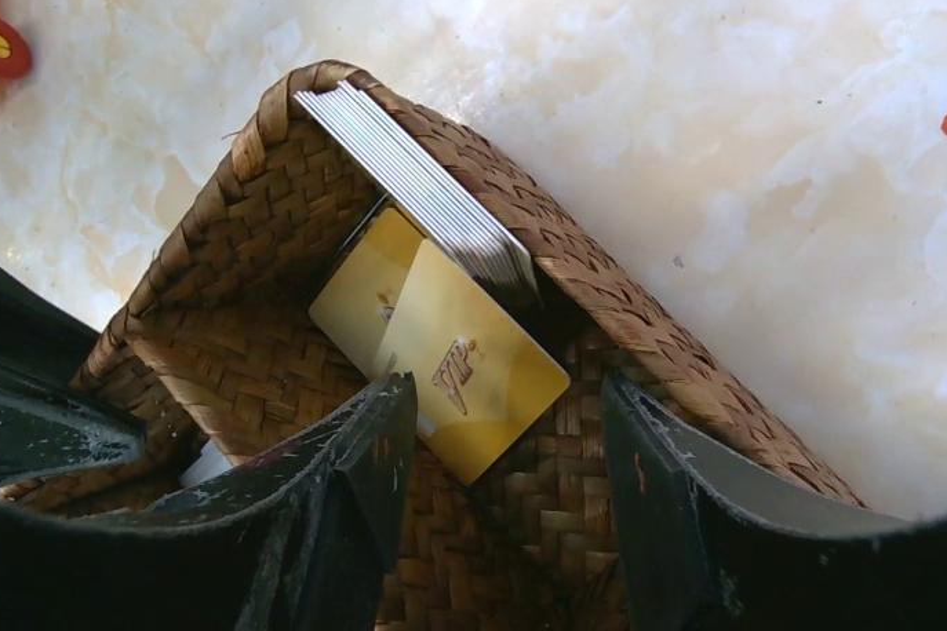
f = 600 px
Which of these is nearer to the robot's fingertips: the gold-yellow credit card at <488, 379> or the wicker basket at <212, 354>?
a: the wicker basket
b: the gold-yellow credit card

b

